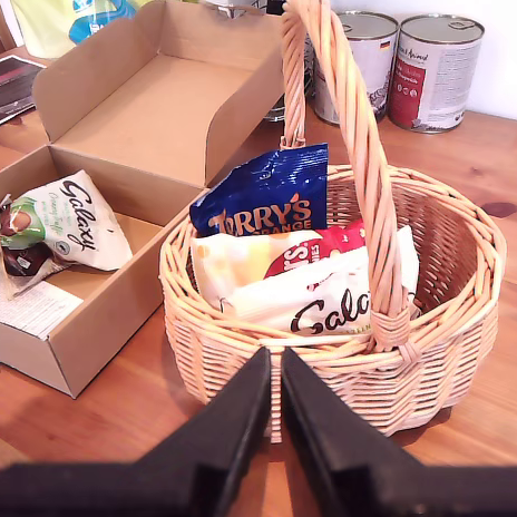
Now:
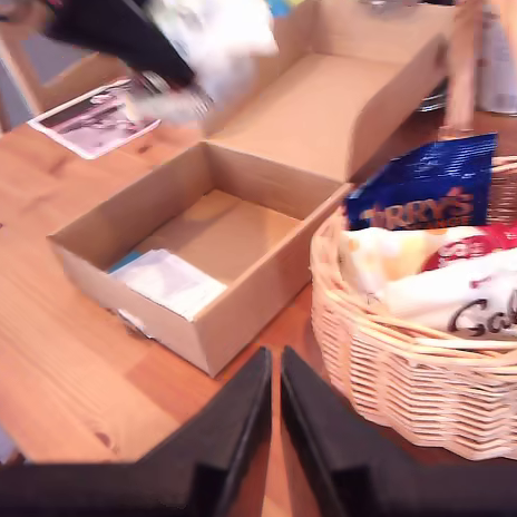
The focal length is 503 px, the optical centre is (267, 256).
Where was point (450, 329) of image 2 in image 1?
[293, 329]
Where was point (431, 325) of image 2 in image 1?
[276, 327]
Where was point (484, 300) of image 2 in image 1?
[321, 301]
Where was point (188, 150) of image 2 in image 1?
[32, 155]
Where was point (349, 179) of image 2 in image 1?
[207, 185]
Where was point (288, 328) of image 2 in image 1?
[149, 339]
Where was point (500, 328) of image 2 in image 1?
[336, 325]
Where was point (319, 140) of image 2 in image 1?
[173, 146]
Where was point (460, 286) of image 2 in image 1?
[301, 289]
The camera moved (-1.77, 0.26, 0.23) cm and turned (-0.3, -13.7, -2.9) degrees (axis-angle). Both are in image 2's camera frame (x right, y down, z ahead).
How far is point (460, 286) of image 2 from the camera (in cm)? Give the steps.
Same point in image 1: (301, 289)
Lens distortion: small
Without the rotation = (301, 289) rotated by (0.3, 13.7, 2.9) degrees = (424, 293)
Shift in x = 424 − 460 = -36 px
Pixels from centre = 424 − 267 = 157 px
Depth = (focal length × move right − pixels from centre × move ahead) ÷ shift = (503 × (-1.77) − 157 × 0.23) ÷ (-36) = (-890.31 − 36.11) ÷ (-36) = -926.42 ÷ (-36) = 25.7 cm
